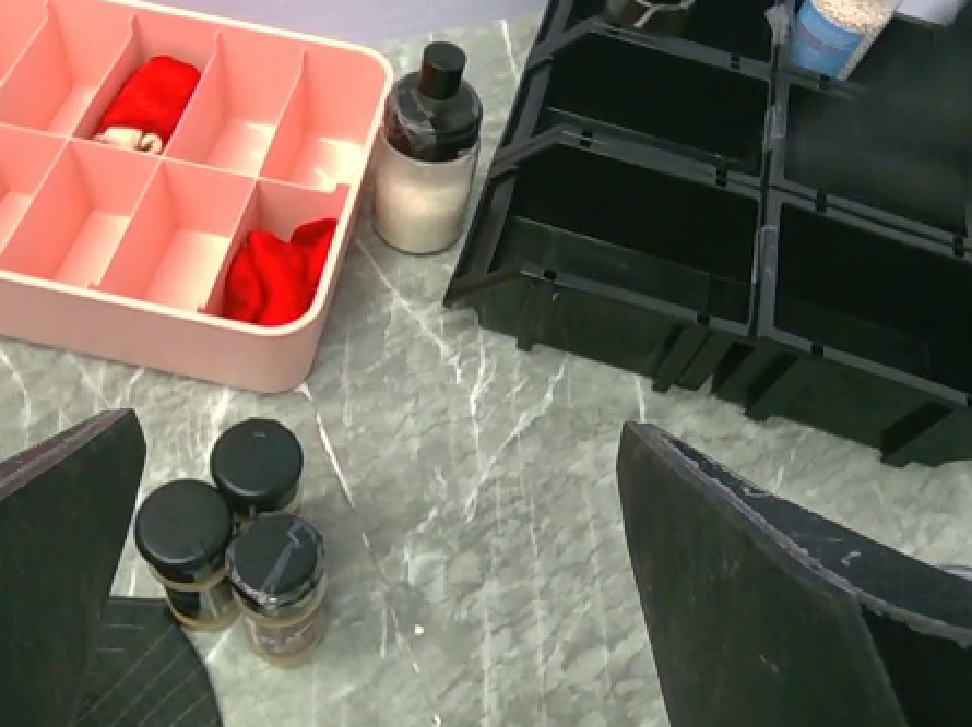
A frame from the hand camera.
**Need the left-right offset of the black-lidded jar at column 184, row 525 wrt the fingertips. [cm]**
Roughly 9.0 centimeters to the left.

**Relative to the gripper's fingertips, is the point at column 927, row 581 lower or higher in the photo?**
The point at column 927, row 581 is lower in the photo.

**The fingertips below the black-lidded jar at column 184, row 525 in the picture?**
No.

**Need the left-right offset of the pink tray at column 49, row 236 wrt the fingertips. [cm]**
Roughly 21.9 centimeters to the left.

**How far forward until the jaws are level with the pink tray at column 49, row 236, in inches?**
Approx. 11.5 inches.

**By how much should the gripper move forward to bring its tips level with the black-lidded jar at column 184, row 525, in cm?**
That'd be 8.3 centimeters.

